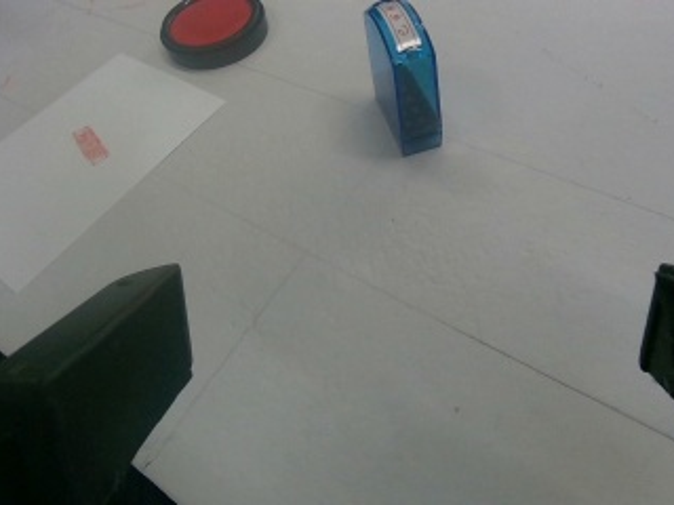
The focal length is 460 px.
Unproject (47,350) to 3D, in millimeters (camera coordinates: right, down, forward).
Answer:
(-39, 13, 64)

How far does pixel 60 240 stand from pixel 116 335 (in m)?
0.204

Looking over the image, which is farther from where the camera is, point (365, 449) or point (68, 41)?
point (68, 41)

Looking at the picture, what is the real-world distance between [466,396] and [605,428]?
0.049 meters

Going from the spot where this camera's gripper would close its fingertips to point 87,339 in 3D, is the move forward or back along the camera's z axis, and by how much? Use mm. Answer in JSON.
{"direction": "back", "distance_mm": 46}

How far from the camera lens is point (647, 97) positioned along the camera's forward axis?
225mm

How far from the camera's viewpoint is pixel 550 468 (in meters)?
0.151

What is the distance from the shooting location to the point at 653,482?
14.3 centimetres

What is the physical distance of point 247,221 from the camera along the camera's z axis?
228 mm

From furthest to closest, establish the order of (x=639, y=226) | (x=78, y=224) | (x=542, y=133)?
(x=78, y=224) → (x=542, y=133) → (x=639, y=226)

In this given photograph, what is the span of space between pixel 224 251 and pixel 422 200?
0.097 m

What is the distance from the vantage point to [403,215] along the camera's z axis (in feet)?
0.701

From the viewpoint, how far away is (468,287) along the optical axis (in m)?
0.189

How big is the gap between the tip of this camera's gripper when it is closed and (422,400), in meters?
0.077

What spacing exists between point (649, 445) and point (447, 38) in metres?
0.237

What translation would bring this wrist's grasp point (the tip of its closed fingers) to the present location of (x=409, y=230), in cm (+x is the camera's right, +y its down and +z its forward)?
(1.6, -1.9, 9.8)

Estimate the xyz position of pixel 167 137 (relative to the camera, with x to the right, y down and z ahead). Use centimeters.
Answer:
(-9.6, -6.6, 26.9)

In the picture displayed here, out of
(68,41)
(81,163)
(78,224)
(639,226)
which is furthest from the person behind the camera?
(68,41)

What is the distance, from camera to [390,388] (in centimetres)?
17.5

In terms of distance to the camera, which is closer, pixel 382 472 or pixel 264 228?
pixel 382 472

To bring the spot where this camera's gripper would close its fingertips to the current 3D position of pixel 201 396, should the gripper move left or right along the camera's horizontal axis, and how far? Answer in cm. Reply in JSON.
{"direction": "left", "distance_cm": 7.2}

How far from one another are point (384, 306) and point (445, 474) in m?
0.068

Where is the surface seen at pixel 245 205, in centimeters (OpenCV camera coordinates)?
(-4.5, -2.4, 23.4)

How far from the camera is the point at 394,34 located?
0.195 metres

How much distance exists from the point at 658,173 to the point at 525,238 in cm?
7.3

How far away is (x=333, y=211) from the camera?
0.728 ft

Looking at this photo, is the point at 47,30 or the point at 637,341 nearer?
the point at 637,341
